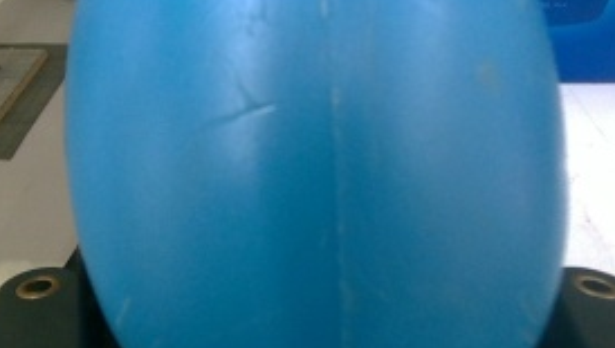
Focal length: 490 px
The distance from the camera to pixel (301, 108) is 0.05 m.
The distance from the camera to the bottle at (315, 162) is 0.05 m.
The distance from the camera to pixel (32, 43) is 1.59 m.
